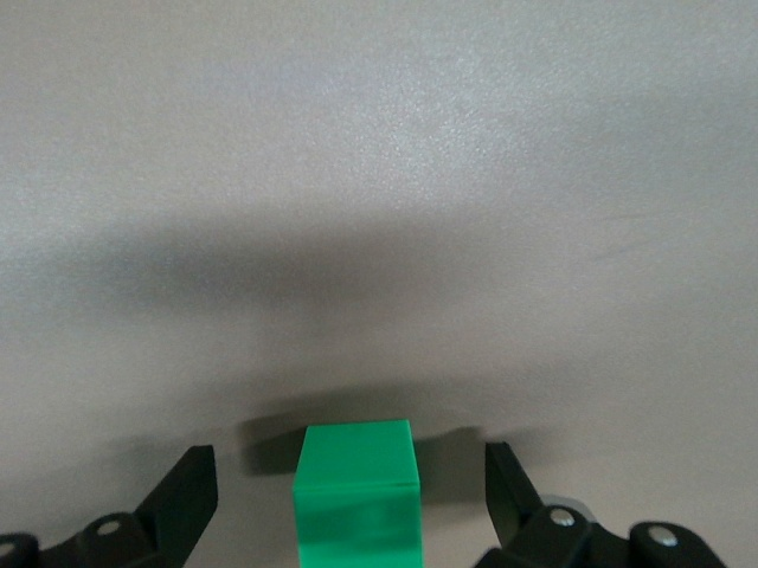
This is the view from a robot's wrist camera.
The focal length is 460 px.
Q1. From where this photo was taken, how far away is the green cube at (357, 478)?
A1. 12.5 cm

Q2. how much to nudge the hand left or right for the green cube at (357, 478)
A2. 0.4 cm right

